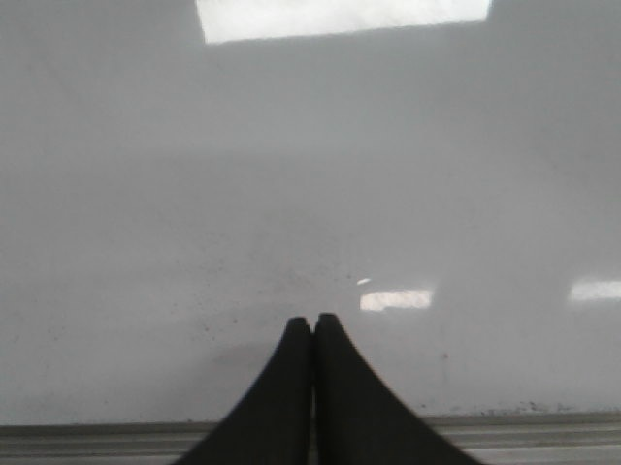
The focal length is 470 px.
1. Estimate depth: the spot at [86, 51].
Approximately 155 millimetres.
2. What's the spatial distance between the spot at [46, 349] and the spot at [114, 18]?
I get 107 millimetres.
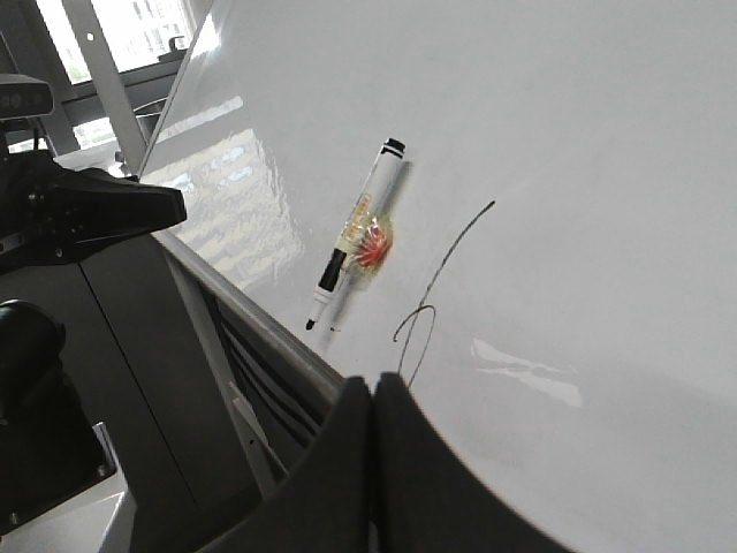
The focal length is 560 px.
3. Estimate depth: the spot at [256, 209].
Approximately 547 millimetres.
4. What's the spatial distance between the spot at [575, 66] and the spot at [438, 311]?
I get 151 millimetres.
